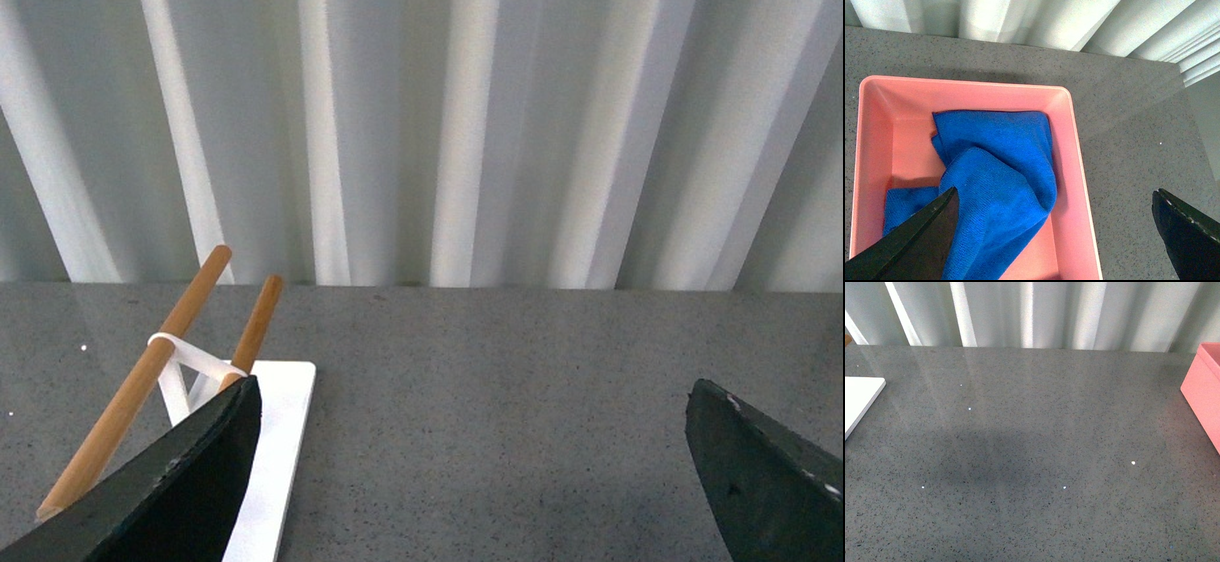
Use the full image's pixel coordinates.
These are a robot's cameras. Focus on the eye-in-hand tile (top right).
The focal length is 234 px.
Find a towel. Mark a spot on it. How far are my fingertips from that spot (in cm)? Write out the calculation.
Where the fingertips would meet: at (1051, 195), depth ≈ 10.0 cm
Towel: at (998, 175), depth ≈ 28.7 cm
Ahead = object depth − fingertip depth = 28.7 − 10.0 = 18.7 cm
Right of the fingertips ≈ -5.0 cm
Down from the fingertips ≈ 1.8 cm
Distance = √(ahead² + right² + down²) = √(18.7² + (-5.0)² + 1.8²) = 19.4 cm
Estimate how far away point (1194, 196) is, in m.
0.49
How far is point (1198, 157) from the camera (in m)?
0.54
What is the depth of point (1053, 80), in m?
0.46
